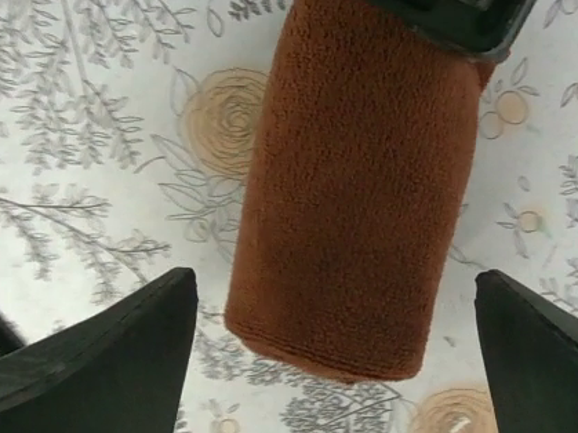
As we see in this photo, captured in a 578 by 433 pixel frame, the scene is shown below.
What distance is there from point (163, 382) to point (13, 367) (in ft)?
0.134

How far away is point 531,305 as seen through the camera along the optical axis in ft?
0.364

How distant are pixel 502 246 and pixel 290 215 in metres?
0.099

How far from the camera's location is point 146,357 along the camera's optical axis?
11.5 cm

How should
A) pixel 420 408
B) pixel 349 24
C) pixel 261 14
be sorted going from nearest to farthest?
pixel 349 24
pixel 261 14
pixel 420 408

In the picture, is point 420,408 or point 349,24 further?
point 420,408

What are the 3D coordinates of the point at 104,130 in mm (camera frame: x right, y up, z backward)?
(-65, 31, -217)

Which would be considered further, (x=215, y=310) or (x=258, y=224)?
(x=215, y=310)

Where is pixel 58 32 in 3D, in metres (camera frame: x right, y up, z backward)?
(-0.079, 0.064, -0.212)

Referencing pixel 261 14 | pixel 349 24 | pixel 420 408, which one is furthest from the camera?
pixel 420 408

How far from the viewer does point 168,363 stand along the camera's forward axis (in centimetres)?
13.1

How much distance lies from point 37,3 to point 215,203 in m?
0.091

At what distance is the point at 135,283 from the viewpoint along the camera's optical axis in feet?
0.742

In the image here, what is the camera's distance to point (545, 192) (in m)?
0.217

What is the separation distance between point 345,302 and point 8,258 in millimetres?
133

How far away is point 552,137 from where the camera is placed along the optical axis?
214mm

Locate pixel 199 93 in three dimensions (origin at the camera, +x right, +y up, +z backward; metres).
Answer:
(-0.031, 0.044, -0.214)

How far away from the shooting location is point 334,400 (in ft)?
0.762

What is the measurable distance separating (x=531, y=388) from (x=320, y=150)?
81mm

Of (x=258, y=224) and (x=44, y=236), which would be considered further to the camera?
(x=44, y=236)

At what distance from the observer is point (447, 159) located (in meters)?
0.163

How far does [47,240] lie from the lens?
224 mm

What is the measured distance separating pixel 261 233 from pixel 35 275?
10.4 centimetres
